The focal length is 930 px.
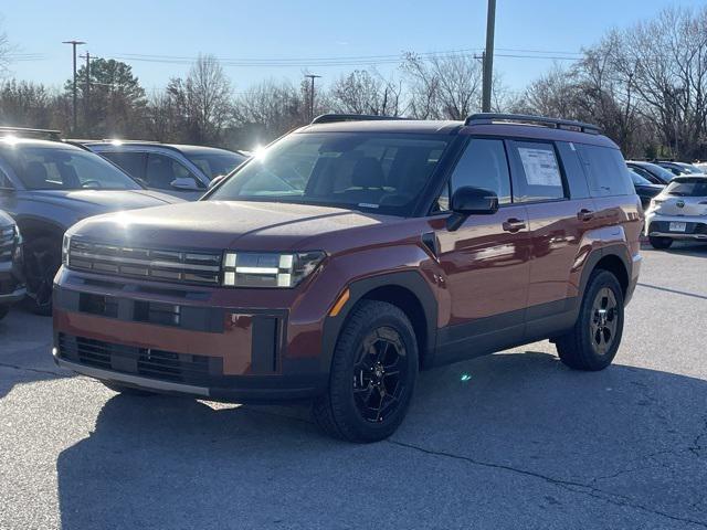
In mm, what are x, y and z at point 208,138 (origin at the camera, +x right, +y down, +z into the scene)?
(-9581, -8342, 61594)

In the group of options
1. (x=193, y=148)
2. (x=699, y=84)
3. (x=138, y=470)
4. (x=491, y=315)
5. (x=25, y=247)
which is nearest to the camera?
(x=138, y=470)

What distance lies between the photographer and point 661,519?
173 inches

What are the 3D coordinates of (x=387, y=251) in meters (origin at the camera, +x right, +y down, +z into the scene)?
(0.19, -0.08, 5.24)

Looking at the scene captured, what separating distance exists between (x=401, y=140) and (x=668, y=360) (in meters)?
3.39

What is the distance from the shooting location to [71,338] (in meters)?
5.20

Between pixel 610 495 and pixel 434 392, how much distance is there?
2072mm

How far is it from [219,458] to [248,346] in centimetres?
70

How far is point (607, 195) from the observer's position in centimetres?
766

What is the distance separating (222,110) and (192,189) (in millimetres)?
56419

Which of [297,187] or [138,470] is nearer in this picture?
[138,470]

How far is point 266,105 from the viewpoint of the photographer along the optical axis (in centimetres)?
6706

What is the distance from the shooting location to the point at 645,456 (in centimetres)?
531

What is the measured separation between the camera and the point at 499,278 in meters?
6.14

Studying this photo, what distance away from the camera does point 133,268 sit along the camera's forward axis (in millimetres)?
4980

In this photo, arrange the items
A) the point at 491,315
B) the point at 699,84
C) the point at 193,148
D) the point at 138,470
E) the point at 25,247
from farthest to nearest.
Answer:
the point at 699,84
the point at 193,148
the point at 25,247
the point at 491,315
the point at 138,470

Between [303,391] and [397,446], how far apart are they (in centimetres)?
79

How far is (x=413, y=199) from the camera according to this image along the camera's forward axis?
5.68 m

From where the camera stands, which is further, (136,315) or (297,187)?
(297,187)

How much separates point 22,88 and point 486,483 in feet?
189

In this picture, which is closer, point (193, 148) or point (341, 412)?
point (341, 412)

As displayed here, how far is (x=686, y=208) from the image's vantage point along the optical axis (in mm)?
17984

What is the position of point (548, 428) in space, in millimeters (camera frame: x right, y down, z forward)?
(1209, 1017, 5789)
